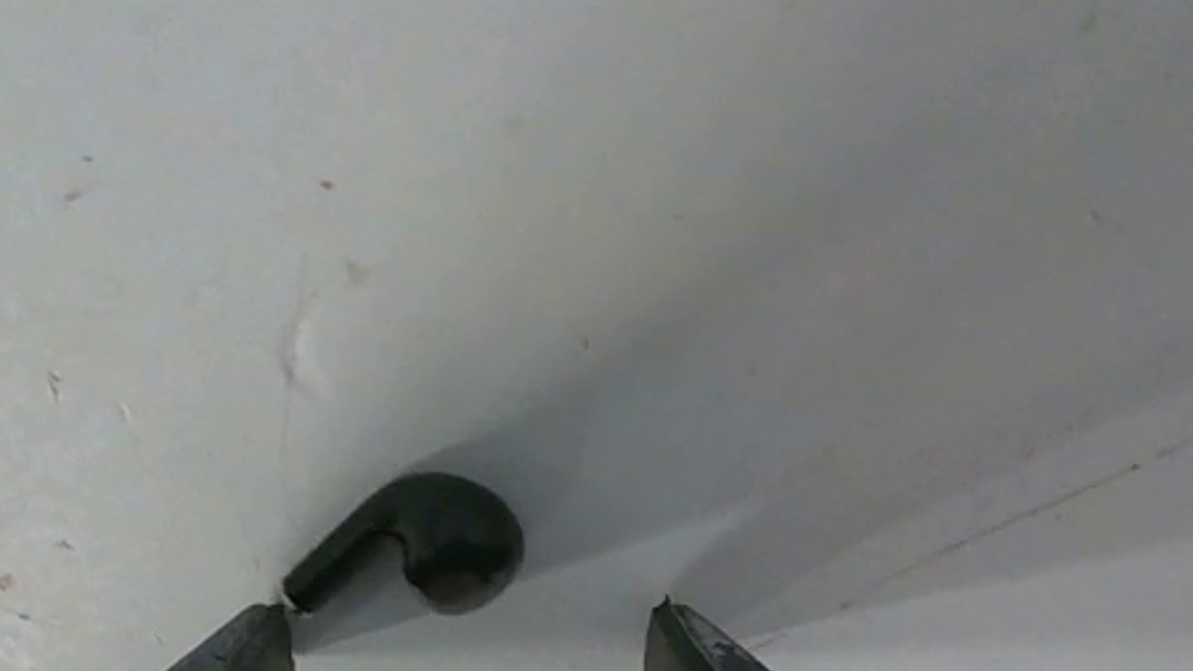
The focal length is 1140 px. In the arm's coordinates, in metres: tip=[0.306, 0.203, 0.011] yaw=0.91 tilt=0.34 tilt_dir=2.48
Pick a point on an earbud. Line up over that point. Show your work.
Earbud: pixel (433, 513)
Going straight down, the gripper lands at: (467, 619)
Gap right in the picture ≈ -0.003 m
Gap up in the picture ≈ 0.020 m
Picture right, in the arm's axes = (cos(yaw), sin(yaw)) = (cos(0.91), sin(0.91)) = (0.614, 0.790)
Picture up, in the arm's axes = (-sin(yaw), cos(yaw)) = (-0.790, 0.614)
Move = gap right × picture right + gap up × picture up = -0.003 × (0.614, 0.790) + 0.020 × (-0.790, 0.614) = (-0.018, 0.010) m
New position = tip + move = (0.306, 0.203) + (-0.018, 0.010) = (0.288, 0.213) m
Length of the move = √((-0.018)² + 0.010²) = 0.021 m
Lined up to begin with (within 0.02 m)? 0.021 ≥ 0.02, so no
